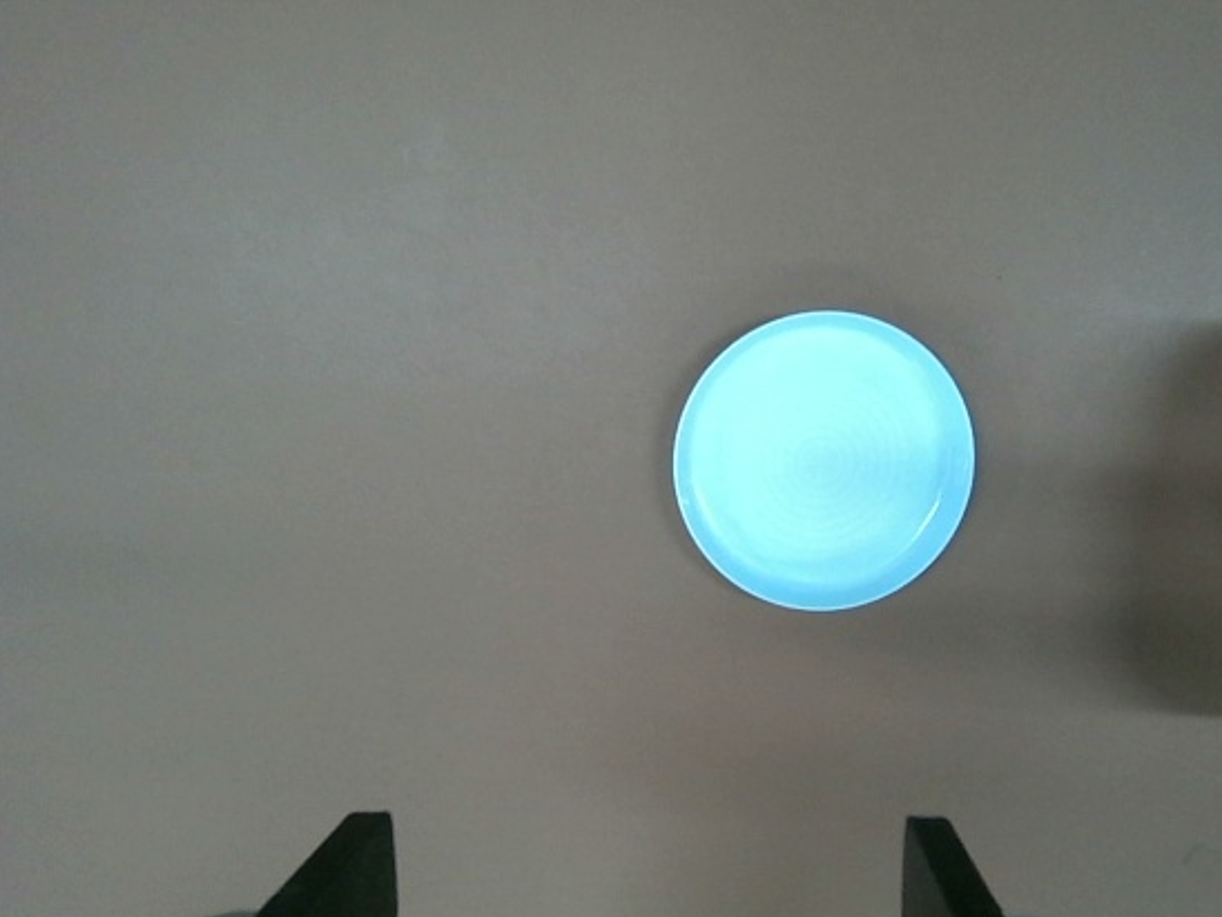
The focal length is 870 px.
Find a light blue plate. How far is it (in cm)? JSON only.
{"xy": [826, 429], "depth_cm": 54.5}
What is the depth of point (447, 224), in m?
0.528
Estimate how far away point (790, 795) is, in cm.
59.8
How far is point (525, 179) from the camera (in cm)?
52.3
